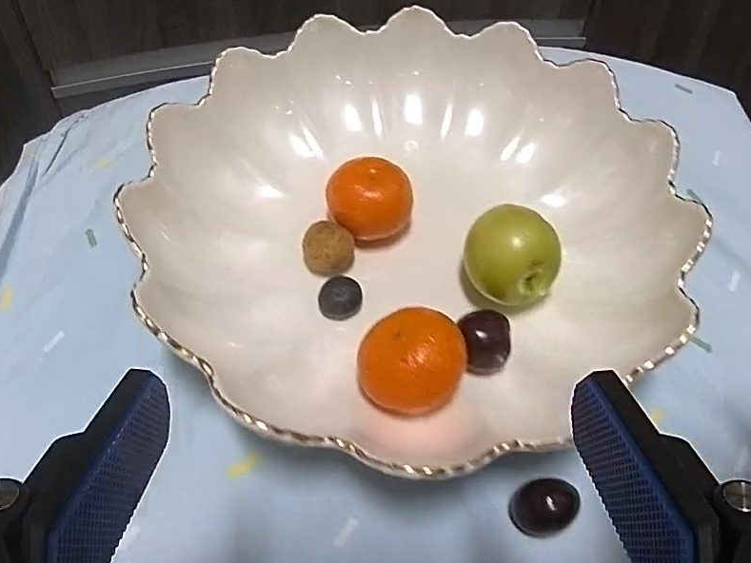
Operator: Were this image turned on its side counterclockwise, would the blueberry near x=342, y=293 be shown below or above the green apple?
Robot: Below.
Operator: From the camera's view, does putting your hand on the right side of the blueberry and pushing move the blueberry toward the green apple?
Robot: No.
